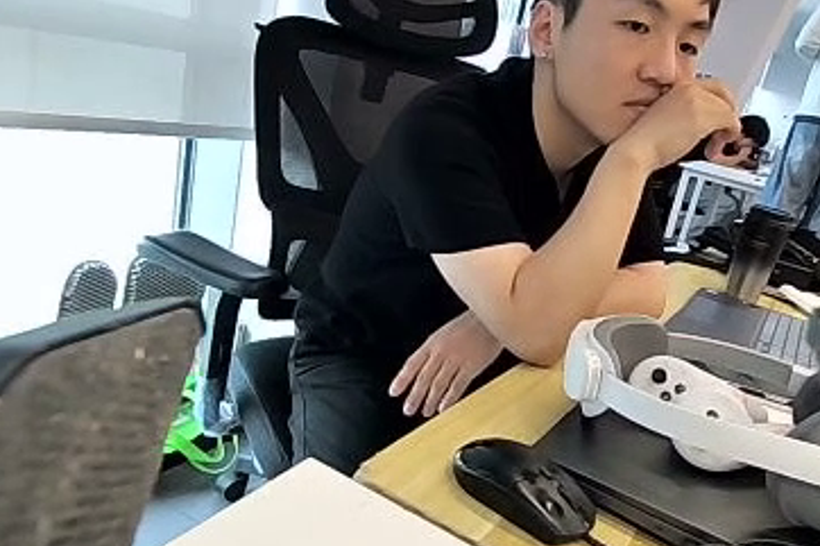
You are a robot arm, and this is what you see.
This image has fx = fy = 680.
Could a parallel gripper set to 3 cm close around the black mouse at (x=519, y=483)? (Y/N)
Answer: N
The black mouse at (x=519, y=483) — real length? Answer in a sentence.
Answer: That's around 10.5 cm.
